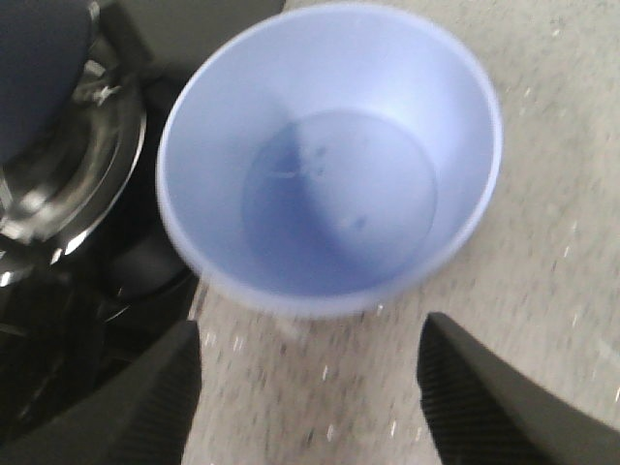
Need the farther of the spot at column 453, row 90 and the spot at column 278, row 306 from the camera. spot at column 453, row 90
Need depth of the spot at column 125, row 396 from the camera. [centimeters] Just the number. 7.9
From the camera, how far is the spot at column 327, row 232 (centimeters)? Just the number. 25.6
How far back from the lens is the spot at column 312, row 259 (centimeters)? Just the number. 25.2
